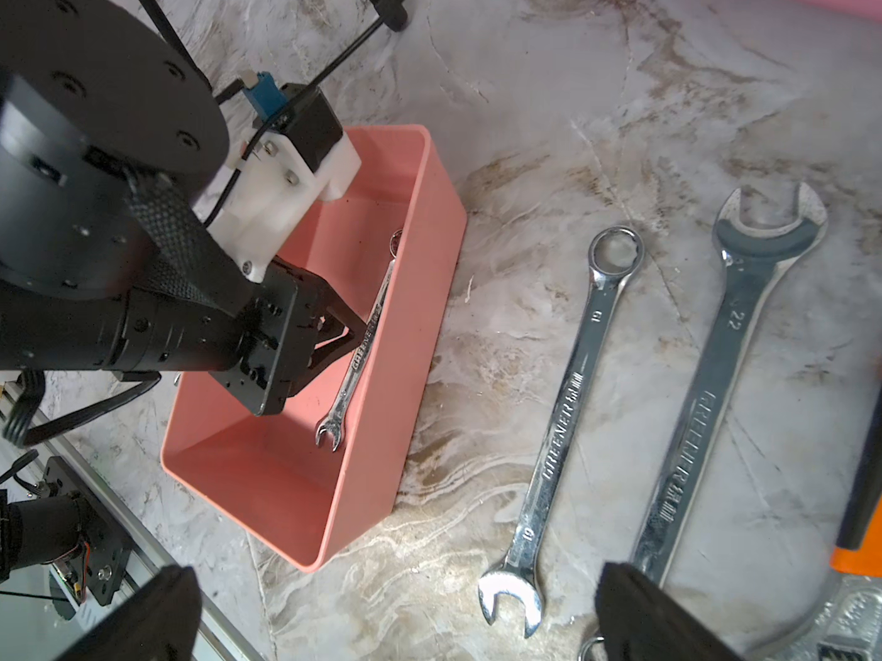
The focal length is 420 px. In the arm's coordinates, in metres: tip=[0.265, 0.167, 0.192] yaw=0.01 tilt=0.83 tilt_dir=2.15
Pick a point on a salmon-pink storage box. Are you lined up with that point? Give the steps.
Salmon-pink storage box: pixel (302, 494)
Spot straight below the gripper: (557, 498)
Offset right in the picture ≈ -0.176 m
Offset up in the picture ≈ -0.007 m
Picture right, in the arm's axes = (cos(yaw), sin(yaw)) = (cos(0.01), sin(0.01)) = (1.000, 0.010)
Picture up, in the arm's axes = (-sin(yaw), cos(yaw)) = (-0.010, 1.000)
Move = offset right * picture right + offset up * picture up = -0.176 * (1.000, 0.010) + (-0.007) * (-0.010, 1.000) = (-0.176, -0.009) m
Goal = tip + move = (0.265, 0.167) + (-0.176, -0.009) = (0.089, 0.158) m
Distance to move = sqrt((-0.176)^2 + (-0.009)^2) = 0.176 m
Lined up (within 0.02 m)? 0.176 >= 0.02, so no
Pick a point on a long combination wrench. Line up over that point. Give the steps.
Long combination wrench: pixel (759, 254)
Spot straight below the gripper: (557, 498)
Offset right in the picture ≈ 0.105 m
Offset up in the picture ≈ 0.115 m
Picture right, in the arm's axes = (cos(yaw), sin(yaw)) = (cos(0.01), sin(0.01)) = (1.000, 0.010)
Picture up, in the arm's axes = (-sin(yaw), cos(yaw)) = (-0.010, 1.000)
Move = offset right * picture right + offset up * picture up = 0.105 * (1.000, 0.010) + 0.115 * (-0.010, 1.000) = (0.104, 0.116) m
Goal = tip + move = (0.265, 0.167) + (0.104, 0.116) = (0.369, 0.283) m
Distance to move = sqrt(0.104^2 + 0.116^2) = 0.156 m
Lined up to begin with (within 0.02 m)? 0.156 >= 0.02, so no
